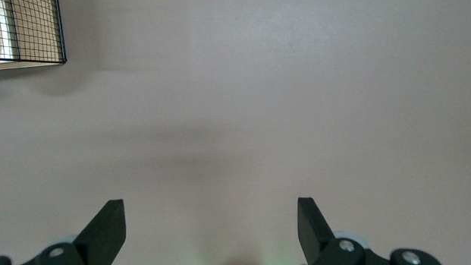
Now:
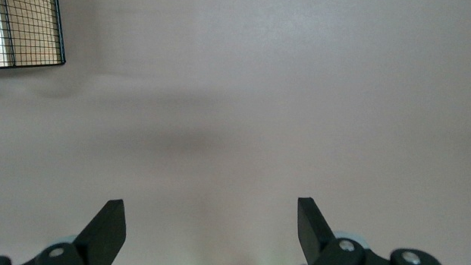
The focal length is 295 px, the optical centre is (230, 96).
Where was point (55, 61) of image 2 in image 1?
[57, 59]
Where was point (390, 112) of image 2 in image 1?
[379, 95]
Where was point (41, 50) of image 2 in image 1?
[43, 47]
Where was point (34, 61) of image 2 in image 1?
[37, 60]
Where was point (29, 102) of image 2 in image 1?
[32, 101]
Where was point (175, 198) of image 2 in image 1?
[175, 190]
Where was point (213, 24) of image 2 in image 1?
[206, 19]
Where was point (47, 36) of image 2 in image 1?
[49, 36]
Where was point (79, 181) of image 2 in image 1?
[81, 177]
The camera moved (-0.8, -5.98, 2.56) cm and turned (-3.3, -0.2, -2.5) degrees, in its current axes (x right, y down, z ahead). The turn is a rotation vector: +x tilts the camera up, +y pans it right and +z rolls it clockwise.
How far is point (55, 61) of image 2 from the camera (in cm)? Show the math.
Match in image 1: (57, 59)
Lens distortion: small
Without the rotation = (57, 59) rotated by (3.3, 0.2, 2.5) degrees = (59, 34)
Disparity in y = 34 - 61 = -27 px
Pixels from centre = 34 - 96 = -62 px
Depth = (focal length * move down - pixels from centre * move ahead) / disparity = (295 * (-5.98) - (-62) * 2.56) / (-27) = (-1764.1 - (-158.72)) / (-27) = -1605.38 / (-27) = 59.5 cm
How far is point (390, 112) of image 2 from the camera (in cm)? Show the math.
Match in image 1: (379, 95)
Lens distortion: small
Without the rotation = (379, 95) rotated by (3.3, 0.2, 2.5) degrees = (381, 85)
Disparity in y = 85 - 112 = -27 px
Pixels from centre = 85 - 96 = -11 px
Depth = (focal length * move down - pixels from centre * move ahead) / disparity = (295 * (-5.98) - (-11) * 2.56) / (-27) = (-1764.1 - (-28.16)) / (-27) = -1735.94 / (-27) = 64.3 cm
